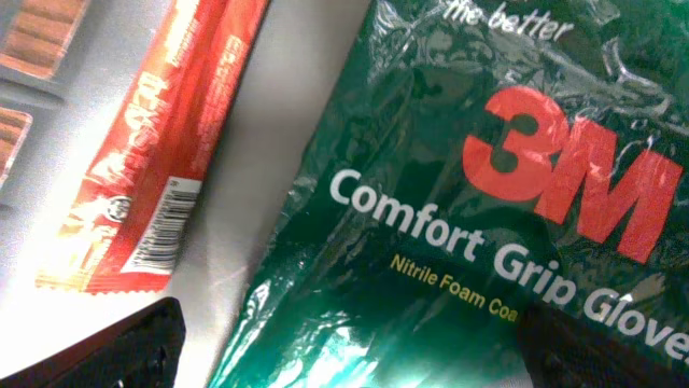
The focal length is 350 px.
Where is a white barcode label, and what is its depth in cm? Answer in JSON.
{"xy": [154, 257], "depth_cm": 10.4}
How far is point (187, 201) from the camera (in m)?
0.10
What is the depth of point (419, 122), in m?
0.10
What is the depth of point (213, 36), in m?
0.09
